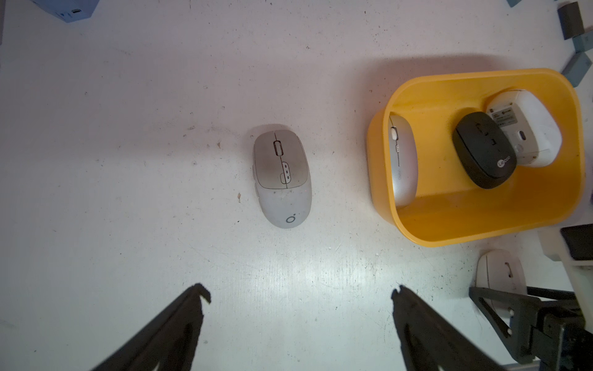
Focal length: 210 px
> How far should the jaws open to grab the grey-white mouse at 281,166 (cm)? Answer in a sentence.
From the image, the width of the grey-white mouse at 281,166 is estimated at 6.0 centimeters.
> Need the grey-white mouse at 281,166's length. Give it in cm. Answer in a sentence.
The physical length of the grey-white mouse at 281,166 comes to roughly 10.7 centimeters.
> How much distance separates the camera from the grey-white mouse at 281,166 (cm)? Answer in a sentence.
The grey-white mouse at 281,166 has a depth from the camera of 22.4 centimeters.
